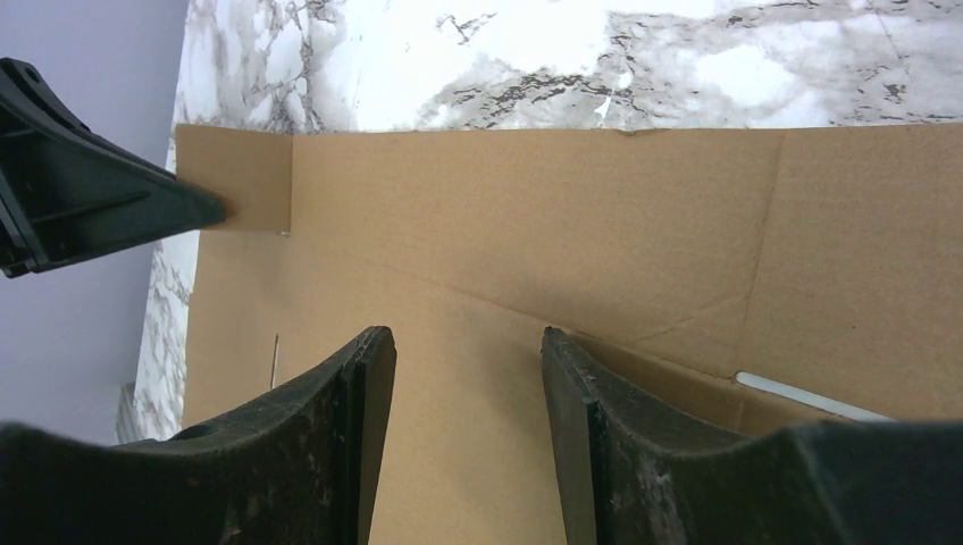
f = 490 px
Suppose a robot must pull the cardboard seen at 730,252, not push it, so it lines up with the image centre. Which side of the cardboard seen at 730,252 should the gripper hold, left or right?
left
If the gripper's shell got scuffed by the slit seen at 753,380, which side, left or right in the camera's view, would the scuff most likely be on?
right
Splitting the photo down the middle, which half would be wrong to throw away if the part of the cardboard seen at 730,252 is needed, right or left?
right
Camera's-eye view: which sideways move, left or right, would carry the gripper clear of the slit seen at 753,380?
left
